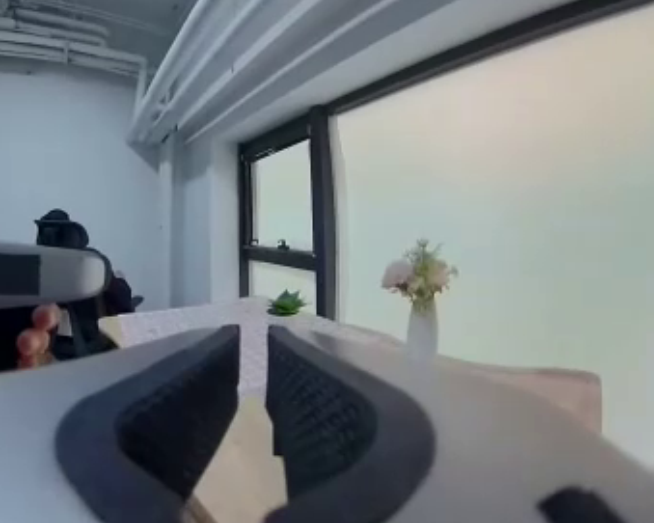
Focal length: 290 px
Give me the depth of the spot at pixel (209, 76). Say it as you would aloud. One hundred thirty-five centimetres.
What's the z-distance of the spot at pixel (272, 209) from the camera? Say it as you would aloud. Two hundred eleven centimetres.
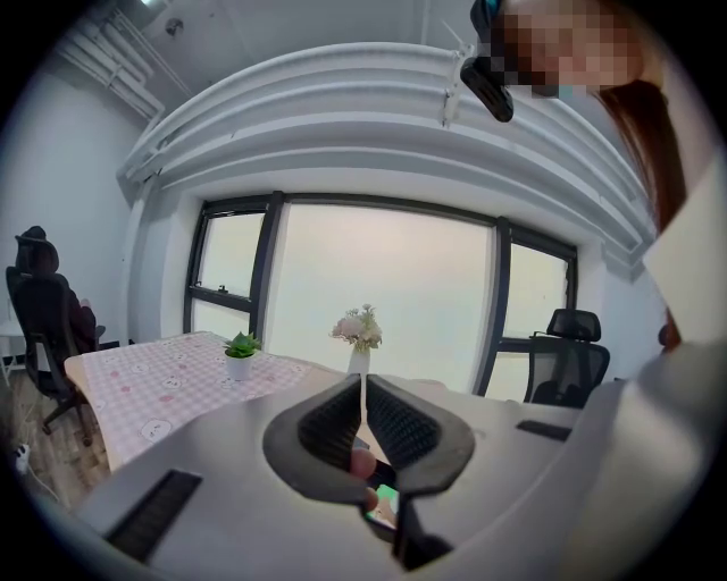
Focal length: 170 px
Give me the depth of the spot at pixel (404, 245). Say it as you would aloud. One hundred twelve centimetres.
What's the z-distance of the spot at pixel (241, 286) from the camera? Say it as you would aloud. One hundred twenty-seven centimetres.
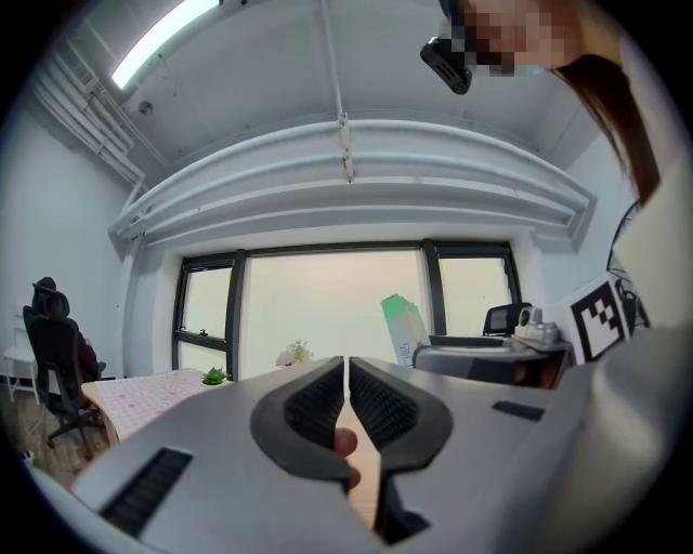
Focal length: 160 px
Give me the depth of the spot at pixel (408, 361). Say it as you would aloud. Thirteen centimetres.
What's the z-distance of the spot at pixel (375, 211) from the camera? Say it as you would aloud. One hundred nine centimetres.
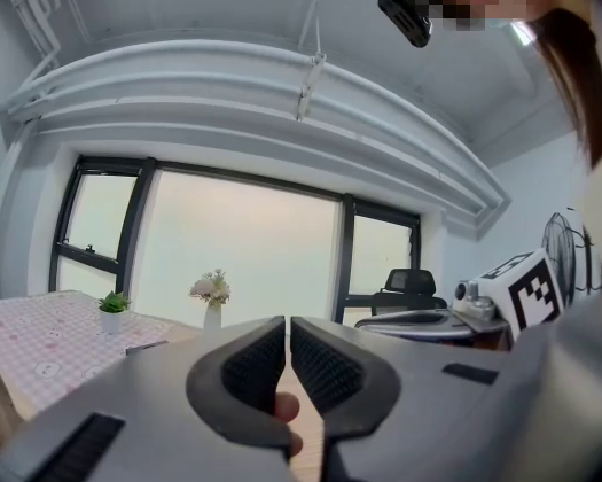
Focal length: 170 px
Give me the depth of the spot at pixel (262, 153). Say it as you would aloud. One hundred two centimetres.
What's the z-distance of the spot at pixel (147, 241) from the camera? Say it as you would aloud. One hundred six centimetres.
